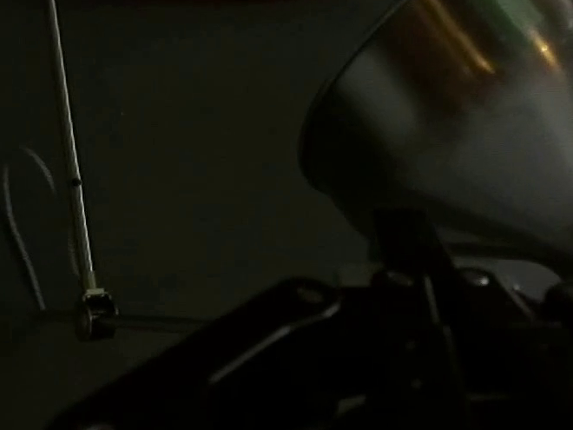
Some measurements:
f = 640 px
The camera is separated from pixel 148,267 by 82.9 centimeters.
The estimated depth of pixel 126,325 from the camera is 70.5 centimeters.
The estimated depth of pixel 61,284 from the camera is 83.3 centimeters.
